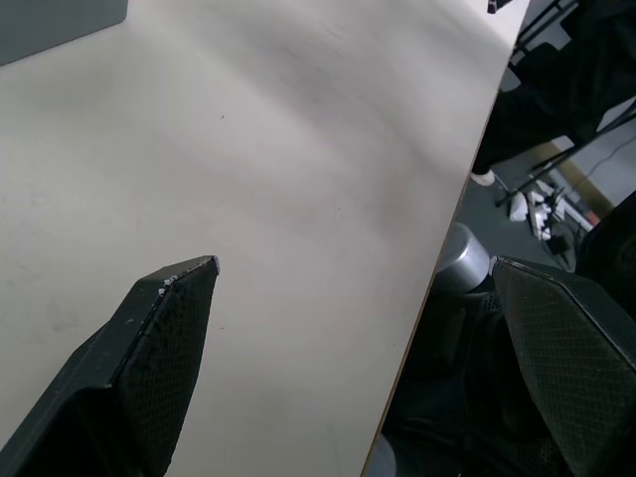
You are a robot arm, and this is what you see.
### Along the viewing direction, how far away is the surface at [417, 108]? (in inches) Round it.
11 inches or so.

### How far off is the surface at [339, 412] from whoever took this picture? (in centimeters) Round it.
Looks like 14 centimeters.

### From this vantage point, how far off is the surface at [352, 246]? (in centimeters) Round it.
Somewhere near 18 centimeters.

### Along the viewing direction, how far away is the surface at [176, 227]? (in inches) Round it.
That's 6 inches.

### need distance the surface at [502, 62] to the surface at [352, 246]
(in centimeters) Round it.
33 centimeters

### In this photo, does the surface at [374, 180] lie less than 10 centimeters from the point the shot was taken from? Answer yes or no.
no

